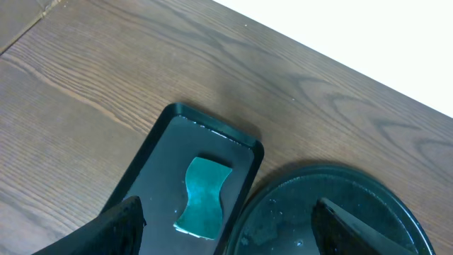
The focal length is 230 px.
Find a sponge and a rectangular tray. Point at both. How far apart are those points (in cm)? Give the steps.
Sponge: at (203, 196), depth ≈ 36.6 cm
Rectangular tray: at (153, 170), depth ≈ 39.6 cm
Difference across the image ≈ 9.7 cm
Depth difference = 39.6 − 36.6 = 3.0 cm
Straight-line distance = √(difference across the image² + depth difference²) = √(9.7² + 3.0²) = 10.2 cm
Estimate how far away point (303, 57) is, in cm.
51.5
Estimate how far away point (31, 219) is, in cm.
35.3
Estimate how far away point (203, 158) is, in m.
0.386
